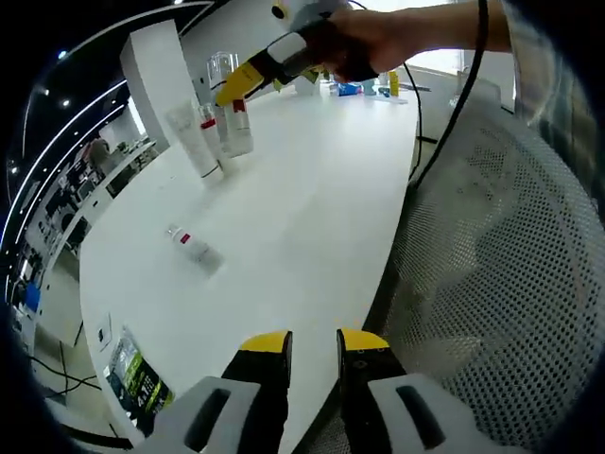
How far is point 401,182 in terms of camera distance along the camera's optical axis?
281 mm

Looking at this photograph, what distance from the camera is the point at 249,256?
236 millimetres

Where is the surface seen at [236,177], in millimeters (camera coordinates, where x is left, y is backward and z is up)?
(151, -370, 124)

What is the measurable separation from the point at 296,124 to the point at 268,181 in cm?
31.1

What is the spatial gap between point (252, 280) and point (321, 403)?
0.482ft

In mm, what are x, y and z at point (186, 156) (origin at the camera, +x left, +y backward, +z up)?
(453, -576, 298)

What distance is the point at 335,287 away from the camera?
0.193 m

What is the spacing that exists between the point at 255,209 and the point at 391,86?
0.917 metres

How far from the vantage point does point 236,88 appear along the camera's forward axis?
0.430 ft

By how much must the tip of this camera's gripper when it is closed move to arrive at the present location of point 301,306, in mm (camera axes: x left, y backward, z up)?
(8, -61, -16)

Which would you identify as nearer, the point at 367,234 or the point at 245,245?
the point at 367,234

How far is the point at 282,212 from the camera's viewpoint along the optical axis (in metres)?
0.277

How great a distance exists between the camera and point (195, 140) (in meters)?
0.283

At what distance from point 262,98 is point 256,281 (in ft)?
4.478

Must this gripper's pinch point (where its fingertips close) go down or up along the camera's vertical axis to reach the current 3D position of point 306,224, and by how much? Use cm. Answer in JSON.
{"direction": "up", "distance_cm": 6.8}

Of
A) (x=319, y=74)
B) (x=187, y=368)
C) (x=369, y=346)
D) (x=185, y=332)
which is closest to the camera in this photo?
(x=369, y=346)

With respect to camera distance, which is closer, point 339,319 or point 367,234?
point 339,319

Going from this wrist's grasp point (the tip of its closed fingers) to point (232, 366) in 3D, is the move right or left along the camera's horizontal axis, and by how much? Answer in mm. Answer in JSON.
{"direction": "left", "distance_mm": 30}

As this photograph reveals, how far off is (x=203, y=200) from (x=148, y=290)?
0.200 metres

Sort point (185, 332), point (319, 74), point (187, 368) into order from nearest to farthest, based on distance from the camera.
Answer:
point (187, 368), point (185, 332), point (319, 74)

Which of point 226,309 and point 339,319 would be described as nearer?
point 339,319

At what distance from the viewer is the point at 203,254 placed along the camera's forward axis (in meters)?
0.219

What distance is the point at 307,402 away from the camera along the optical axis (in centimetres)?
12.6

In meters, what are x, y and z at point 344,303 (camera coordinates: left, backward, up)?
(-0.031, -0.181, -0.061)

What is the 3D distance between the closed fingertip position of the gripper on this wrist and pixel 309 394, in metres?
0.081

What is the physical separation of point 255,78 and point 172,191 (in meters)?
0.420

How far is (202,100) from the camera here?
2.415 meters
